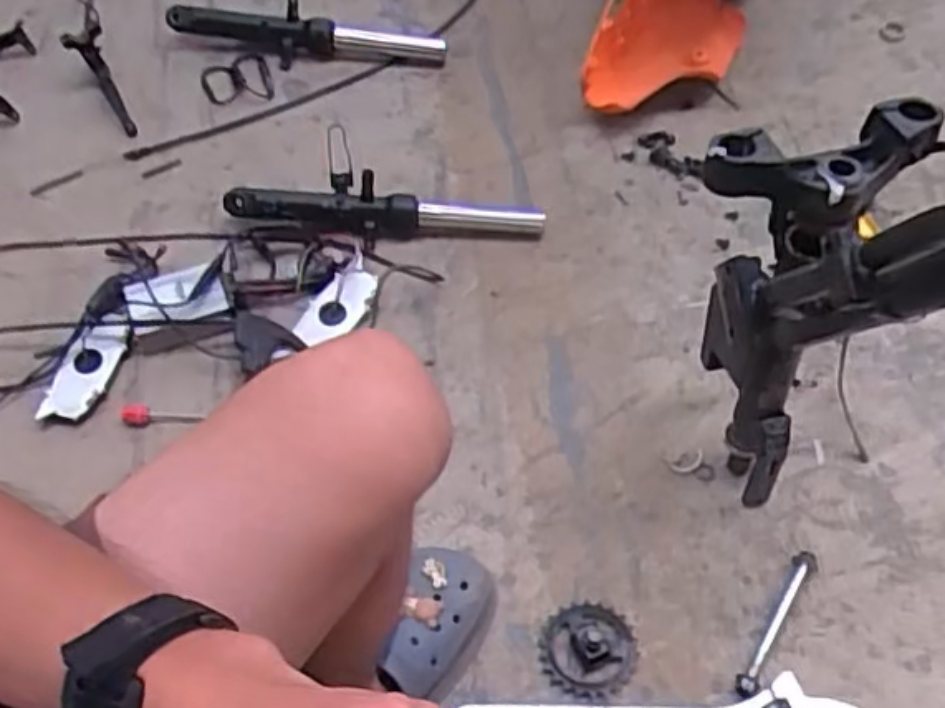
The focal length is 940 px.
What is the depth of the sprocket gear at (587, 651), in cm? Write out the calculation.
Edges: (538, 651), (637, 651)
Real size: about 8.8 cm
Size in pixels = 637 - 538 = 99 px
Depth = focal length * real size / size in pixels = 940 * 8.8 / 99 = 83.6 cm
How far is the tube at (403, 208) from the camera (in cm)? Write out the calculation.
Edges: (232, 188), (544, 226)
Real size: about 35.6 cm
Size in pixels = sqrt((544 - 232)^2 + (226 - 188)^2) = 314 px
Depth = focal length * real size / size in pixels = 940 * 35.6 / 314 = 106.6 cm
